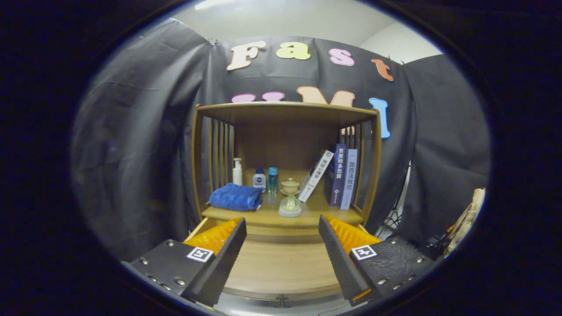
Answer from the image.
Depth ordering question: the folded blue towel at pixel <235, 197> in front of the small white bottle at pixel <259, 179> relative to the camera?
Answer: yep
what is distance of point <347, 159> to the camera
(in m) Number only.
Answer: 0.453
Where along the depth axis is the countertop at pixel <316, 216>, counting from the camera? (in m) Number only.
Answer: 0.437
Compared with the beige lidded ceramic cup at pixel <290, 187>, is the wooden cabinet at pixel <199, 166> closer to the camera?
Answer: yep
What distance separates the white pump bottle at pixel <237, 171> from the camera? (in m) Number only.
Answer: 0.635
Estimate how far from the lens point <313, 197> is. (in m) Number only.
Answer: 0.613
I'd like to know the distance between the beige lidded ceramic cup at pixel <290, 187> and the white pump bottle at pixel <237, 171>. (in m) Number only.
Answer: 0.255
